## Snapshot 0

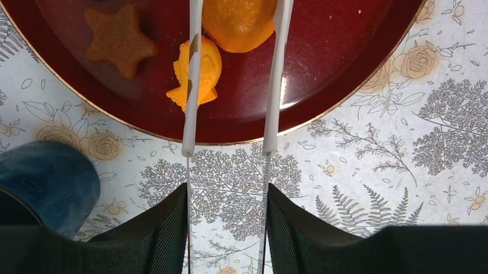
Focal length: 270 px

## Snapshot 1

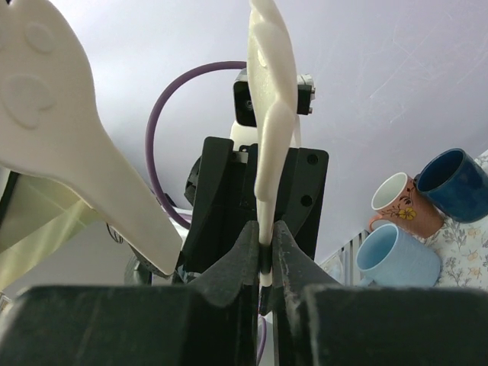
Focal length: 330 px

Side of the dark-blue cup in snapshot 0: left.
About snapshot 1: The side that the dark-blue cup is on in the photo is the right.
